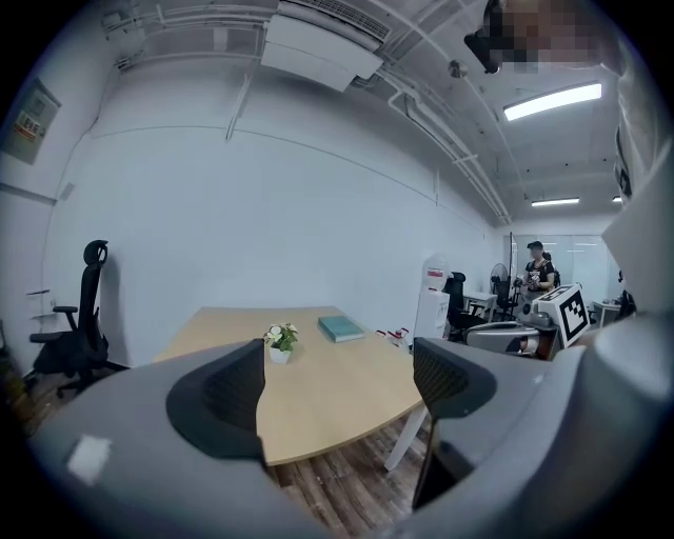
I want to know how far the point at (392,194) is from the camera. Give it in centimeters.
160.6 cm
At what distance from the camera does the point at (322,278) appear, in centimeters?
131.5 cm
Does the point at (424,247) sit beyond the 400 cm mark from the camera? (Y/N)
N
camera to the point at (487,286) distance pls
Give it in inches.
141.1 in
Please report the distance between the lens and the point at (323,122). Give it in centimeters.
118.4 cm
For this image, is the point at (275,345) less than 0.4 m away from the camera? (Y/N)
N
